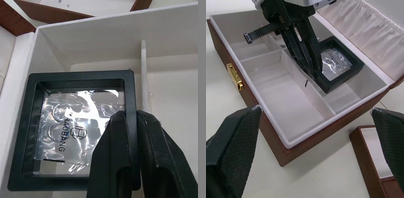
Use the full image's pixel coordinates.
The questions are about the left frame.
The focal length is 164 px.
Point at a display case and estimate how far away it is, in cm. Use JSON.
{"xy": [76, 128], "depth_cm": 10.1}
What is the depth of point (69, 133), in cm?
10.0
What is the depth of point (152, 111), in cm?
13.9
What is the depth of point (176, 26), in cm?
11.7
